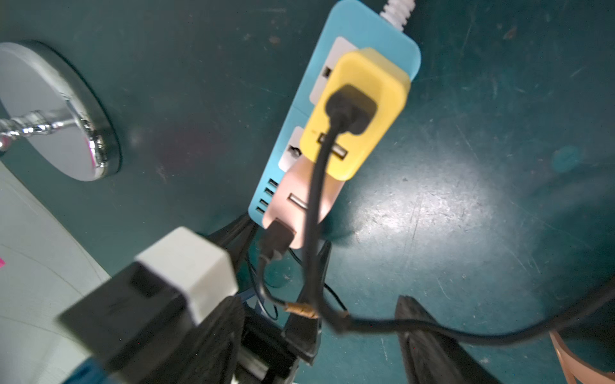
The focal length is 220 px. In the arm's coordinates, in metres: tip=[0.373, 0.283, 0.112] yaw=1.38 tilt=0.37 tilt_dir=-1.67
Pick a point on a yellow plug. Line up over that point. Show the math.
Yellow plug: pixel (364, 69)
Spot straight below the gripper: (355, 199)
Error right in the picture ≈ 0.005 m
Error up in the picture ≈ 0.089 m
Picture right, in the arm's axes = (cos(yaw), sin(yaw)) = (cos(1.38), sin(1.38)) = (0.190, 0.982)
Picture up, in the arm's axes = (-sin(yaw), cos(yaw)) = (-0.982, 0.190)
Move = error right × picture right + error up × picture up = 0.005 × (0.190, 0.982) + 0.089 × (-0.982, 0.190) = (-0.086, 0.022) m
Target = tip + move = (0.373, 0.283) + (-0.086, 0.022) = (0.287, 0.305) m
Length of the move = √((-0.086)² + 0.022²) = 0.089 m
Lined up before the move (within 0.02 m)? 0.089 ≥ 0.02, so no
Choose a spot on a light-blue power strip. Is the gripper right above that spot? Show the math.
Light-blue power strip: pixel (353, 23)
Spot straight below the gripper: (355, 199)
Error right in the picture ≈ -0.007 m
Error up in the picture ≈ 0.107 m
Picture right, in the arm's axes = (cos(yaw), sin(yaw)) = (cos(1.38), sin(1.38)) = (0.190, 0.982)
Picture up, in the arm's axes = (-sin(yaw), cos(yaw)) = (-0.982, 0.190)
Move = error right × picture right + error up × picture up = -0.007 × (0.190, 0.982) + 0.107 × (-0.982, 0.190) = (-0.106, 0.013) m
Target = tip + move = (0.373, 0.283) + (-0.106, 0.013) = (0.267, 0.296) m
Length of the move = √((-0.106)² + 0.013²) = 0.107 m
Lined up (within 0.02 m)? 0.107 ≥ 0.02, so no
